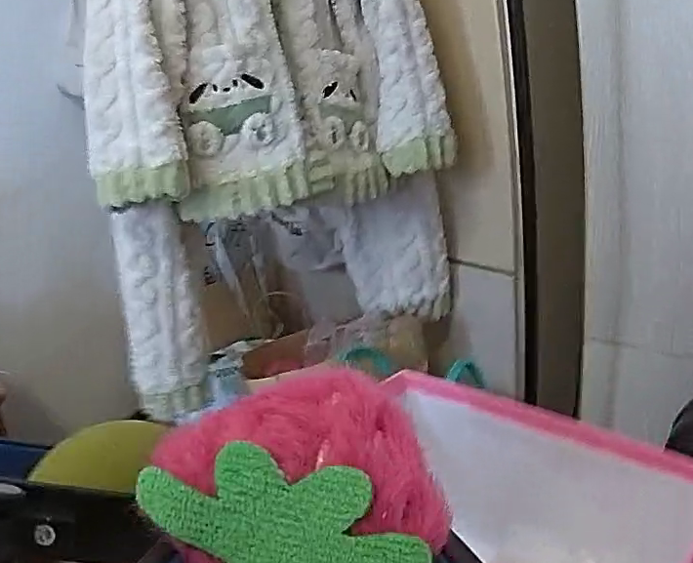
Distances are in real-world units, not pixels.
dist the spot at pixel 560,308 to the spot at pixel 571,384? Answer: Approximately 0.5 feet.
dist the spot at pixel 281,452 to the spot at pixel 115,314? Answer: Approximately 5.1 feet.
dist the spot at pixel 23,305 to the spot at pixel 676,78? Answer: Approximately 4.2 feet.
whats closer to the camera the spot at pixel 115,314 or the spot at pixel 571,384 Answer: The spot at pixel 571,384.
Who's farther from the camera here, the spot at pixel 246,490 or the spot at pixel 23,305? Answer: The spot at pixel 23,305.
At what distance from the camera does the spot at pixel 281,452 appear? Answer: Approximately 0.4 feet.
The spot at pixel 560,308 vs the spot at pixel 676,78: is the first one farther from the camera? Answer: Yes.
